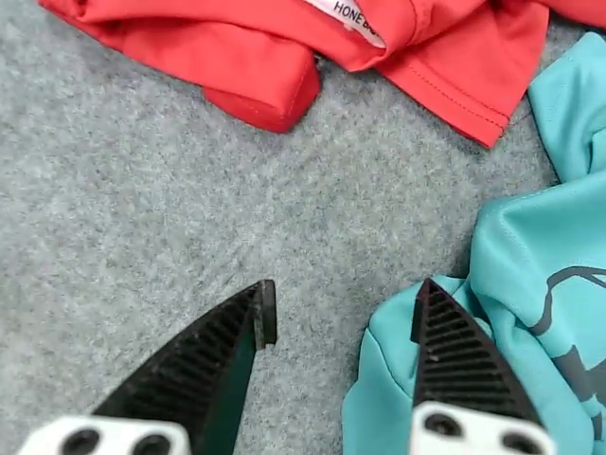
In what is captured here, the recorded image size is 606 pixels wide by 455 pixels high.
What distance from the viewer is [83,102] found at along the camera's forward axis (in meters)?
0.19

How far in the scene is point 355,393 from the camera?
0.19 meters

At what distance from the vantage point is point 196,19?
0.18 m

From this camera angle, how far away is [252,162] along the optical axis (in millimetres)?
193

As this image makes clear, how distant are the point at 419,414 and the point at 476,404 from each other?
13 millimetres

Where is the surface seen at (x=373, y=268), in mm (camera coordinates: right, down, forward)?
(38, 21, 199)

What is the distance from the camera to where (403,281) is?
0.658 feet

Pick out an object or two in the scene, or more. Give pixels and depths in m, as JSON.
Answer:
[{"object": "grey felt table", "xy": [143, 190], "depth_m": 0.189}, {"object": "crumpled red shirt", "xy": [285, 57], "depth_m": 0.174}]

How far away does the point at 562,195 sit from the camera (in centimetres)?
18.0

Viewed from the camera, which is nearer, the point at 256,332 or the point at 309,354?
the point at 256,332

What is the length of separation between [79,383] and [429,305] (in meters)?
0.15

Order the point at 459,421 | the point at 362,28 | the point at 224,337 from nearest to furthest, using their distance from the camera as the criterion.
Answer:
the point at 459,421 < the point at 224,337 < the point at 362,28

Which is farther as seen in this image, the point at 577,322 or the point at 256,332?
the point at 577,322

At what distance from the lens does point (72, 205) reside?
187 millimetres

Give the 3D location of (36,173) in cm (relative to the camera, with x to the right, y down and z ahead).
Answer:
(-10.9, -2.1, 18.5)

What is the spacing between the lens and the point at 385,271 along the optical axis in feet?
0.66

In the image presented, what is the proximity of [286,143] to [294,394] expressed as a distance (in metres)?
0.11

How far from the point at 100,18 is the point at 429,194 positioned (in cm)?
15.7
